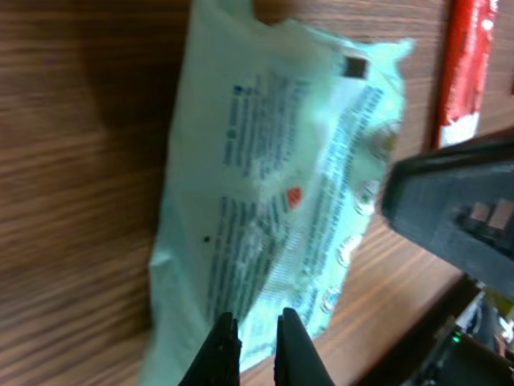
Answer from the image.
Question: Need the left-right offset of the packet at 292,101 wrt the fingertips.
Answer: Roughly 0.9 centimetres right for the packet at 292,101.

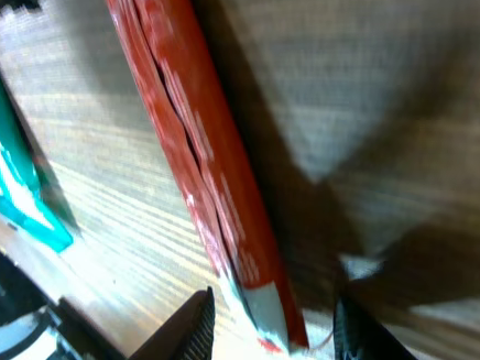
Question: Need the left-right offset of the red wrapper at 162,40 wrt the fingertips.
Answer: Roughly 2.5 centimetres left for the red wrapper.

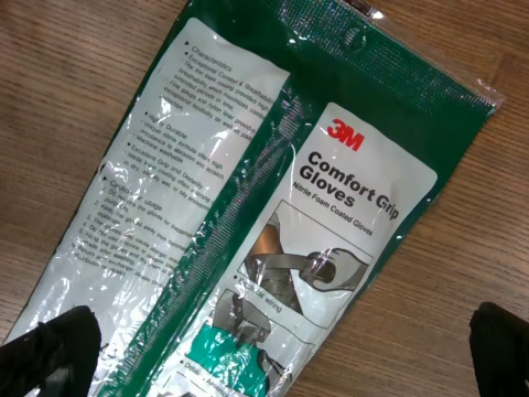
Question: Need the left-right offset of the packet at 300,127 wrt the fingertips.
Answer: Roughly 0.7 centimetres right for the packet.

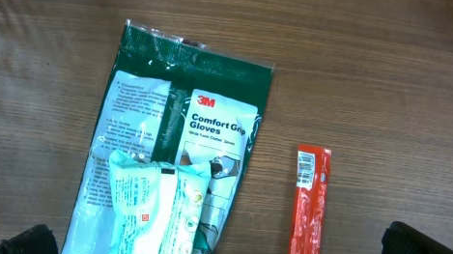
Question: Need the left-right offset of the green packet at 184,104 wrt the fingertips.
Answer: Roughly 3.1 centimetres left for the green packet at 184,104.

